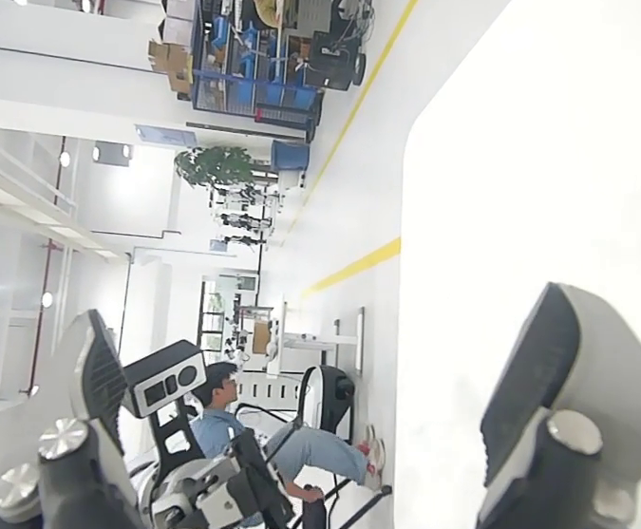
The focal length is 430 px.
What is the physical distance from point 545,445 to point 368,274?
2.945 m

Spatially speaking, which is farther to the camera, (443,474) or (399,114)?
(399,114)

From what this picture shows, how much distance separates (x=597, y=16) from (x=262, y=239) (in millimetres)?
6579

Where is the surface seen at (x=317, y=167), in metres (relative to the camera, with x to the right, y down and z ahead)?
(-0.044, -1.126, 5.082)

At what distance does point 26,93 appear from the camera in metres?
4.638

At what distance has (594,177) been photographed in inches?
11.32

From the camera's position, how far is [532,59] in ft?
1.218

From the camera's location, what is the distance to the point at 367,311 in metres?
2.963

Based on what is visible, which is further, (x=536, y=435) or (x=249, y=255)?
(x=249, y=255)

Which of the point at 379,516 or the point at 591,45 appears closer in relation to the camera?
the point at 591,45

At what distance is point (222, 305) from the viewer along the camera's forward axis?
6.736m

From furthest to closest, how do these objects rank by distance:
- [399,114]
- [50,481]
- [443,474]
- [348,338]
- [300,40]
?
[300,40] → [348,338] → [399,114] → [443,474] → [50,481]

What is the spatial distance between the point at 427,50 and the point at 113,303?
20.789 feet

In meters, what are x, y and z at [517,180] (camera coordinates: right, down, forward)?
(0.167, -0.070, 0.369)

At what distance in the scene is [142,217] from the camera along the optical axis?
7.082 m

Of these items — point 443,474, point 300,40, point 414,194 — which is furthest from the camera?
point 300,40

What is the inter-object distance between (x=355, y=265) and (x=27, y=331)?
18.186 ft

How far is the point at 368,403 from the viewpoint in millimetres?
2736

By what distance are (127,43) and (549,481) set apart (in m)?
5.861

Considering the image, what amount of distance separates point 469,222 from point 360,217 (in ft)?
9.519

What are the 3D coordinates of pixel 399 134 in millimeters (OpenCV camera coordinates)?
(481, -792, 2665)

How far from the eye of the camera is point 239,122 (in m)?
5.154

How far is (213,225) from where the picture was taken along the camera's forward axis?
711.9cm
